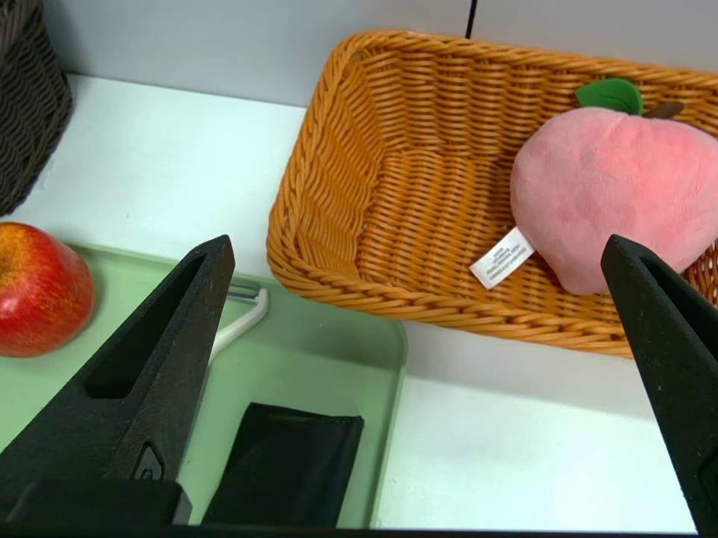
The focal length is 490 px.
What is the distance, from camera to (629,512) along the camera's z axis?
282 mm

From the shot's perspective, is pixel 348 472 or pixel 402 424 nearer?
pixel 348 472

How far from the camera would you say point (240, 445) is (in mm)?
283

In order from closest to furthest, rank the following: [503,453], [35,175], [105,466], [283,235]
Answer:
[105,466] → [283,235] → [503,453] → [35,175]

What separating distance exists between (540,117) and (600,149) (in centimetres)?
8.6

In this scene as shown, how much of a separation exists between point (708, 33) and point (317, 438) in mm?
329

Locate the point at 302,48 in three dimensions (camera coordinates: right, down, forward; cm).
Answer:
(-4.2, -16.3, 36.4)

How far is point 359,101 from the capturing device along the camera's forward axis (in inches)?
13.20

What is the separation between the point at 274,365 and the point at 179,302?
230mm

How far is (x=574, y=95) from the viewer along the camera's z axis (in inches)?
12.63

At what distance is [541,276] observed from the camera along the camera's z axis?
330 mm

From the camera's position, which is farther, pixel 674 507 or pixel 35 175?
pixel 35 175

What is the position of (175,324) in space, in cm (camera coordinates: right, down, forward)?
(-3.5, 1.1, 9.3)

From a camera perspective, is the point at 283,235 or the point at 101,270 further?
the point at 101,270

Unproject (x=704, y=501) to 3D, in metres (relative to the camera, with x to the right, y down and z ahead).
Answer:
(0.060, 0.041, 0.082)

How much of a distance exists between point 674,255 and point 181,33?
1.227ft

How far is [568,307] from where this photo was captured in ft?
1.041

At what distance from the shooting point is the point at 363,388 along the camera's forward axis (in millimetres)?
315

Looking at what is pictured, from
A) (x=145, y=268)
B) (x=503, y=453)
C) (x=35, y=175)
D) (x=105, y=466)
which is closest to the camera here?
(x=105, y=466)

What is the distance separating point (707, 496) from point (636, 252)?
5.4 centimetres

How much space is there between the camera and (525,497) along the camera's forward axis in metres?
0.287

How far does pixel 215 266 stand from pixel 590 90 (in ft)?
0.963

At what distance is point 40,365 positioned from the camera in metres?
0.327
